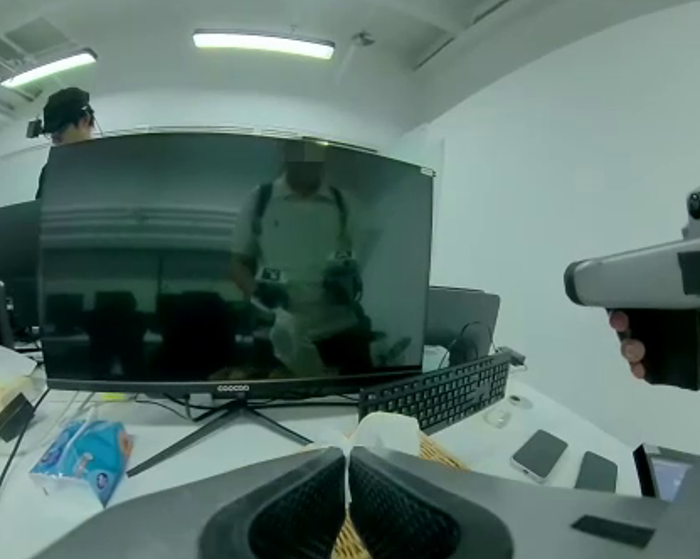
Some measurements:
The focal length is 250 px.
point column 423, row 511 range from camera - 5.3cm.
point column 438, row 96-point column 418, row 416 closer to camera - Point column 418, row 416.
point column 280, row 433 / point column 418, row 416 distance - 23.8cm.
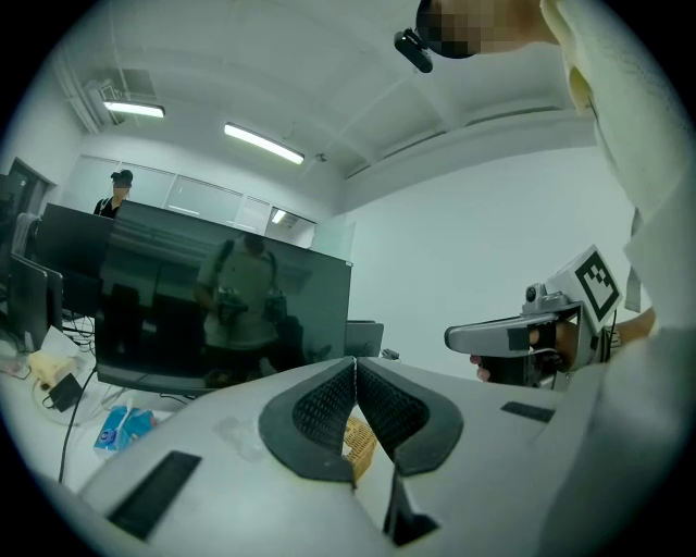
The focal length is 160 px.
point column 317, row 245 range from camera - 293.9cm.
point column 290, row 229-point column 302, row 331 closer to camera - Point column 302, row 331.
point column 312, row 200 / point column 501, row 293 distance - 319.5cm.
